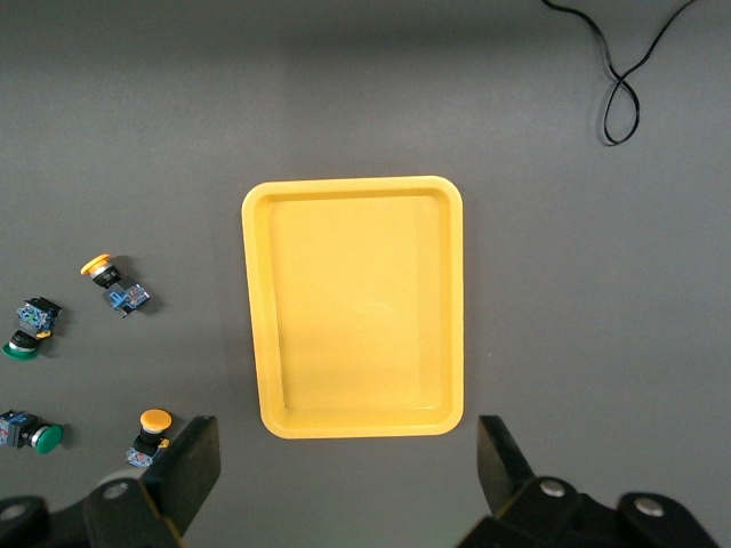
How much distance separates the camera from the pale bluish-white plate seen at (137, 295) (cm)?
I'd need a view that shows the pale bluish-white plate, and this one doesn't.

Give a pixel on the yellow tray, and its distance along the optical axis in cm.
(353, 307), 57.9 cm

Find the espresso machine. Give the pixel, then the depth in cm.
I don't see the espresso machine anywhere in the frame.

